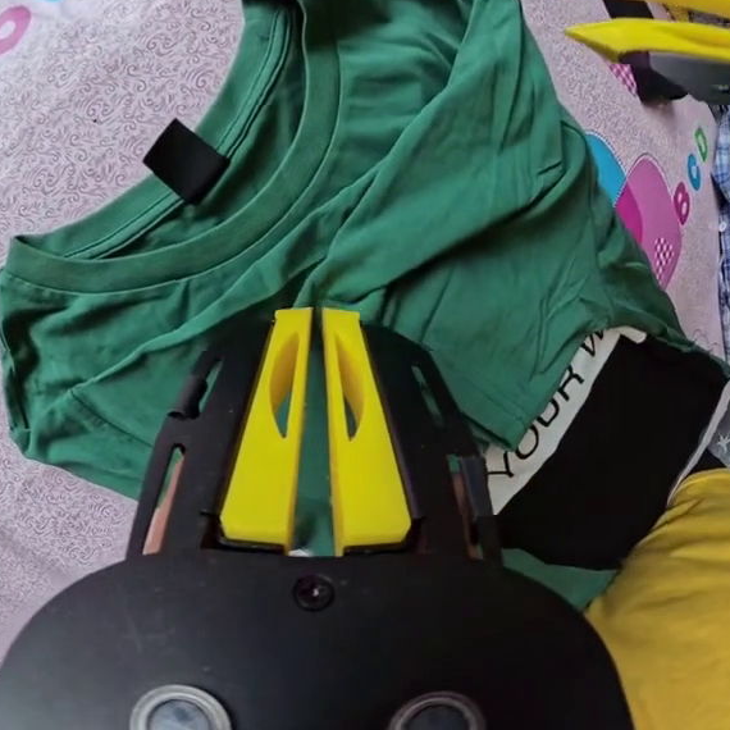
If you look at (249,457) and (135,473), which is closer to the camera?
(249,457)

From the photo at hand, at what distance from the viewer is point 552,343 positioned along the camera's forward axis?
214mm

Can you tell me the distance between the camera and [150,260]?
14.2cm

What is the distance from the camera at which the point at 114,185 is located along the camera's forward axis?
127mm

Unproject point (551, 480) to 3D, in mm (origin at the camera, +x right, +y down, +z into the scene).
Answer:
(150, 94, 265)

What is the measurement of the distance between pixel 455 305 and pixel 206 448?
0.15 m

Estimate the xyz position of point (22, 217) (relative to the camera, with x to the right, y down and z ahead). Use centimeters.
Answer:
(-16.8, -7.0, 11.4)

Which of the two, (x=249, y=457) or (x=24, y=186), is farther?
(x=24, y=186)

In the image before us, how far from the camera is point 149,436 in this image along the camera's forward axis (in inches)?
6.38

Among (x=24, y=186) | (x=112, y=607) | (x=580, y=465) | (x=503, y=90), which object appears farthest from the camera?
(x=580, y=465)

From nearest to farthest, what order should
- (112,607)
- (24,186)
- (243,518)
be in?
(112,607), (243,518), (24,186)

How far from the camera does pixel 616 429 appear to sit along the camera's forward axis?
0.916 ft

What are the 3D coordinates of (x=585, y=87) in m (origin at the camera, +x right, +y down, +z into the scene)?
(0.173, -0.190, 0.188)

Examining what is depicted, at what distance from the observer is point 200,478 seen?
0.222 ft

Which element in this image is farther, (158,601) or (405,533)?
(405,533)

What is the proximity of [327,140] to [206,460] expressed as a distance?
0.497 feet

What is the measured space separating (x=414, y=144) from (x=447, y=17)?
0.293 ft

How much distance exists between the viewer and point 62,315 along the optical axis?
132 millimetres

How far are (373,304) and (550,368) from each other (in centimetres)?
12.7

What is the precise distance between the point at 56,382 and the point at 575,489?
0.38 m

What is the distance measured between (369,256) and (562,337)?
0.452 feet

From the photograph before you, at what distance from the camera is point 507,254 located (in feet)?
0.63

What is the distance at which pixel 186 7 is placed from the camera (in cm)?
10.6
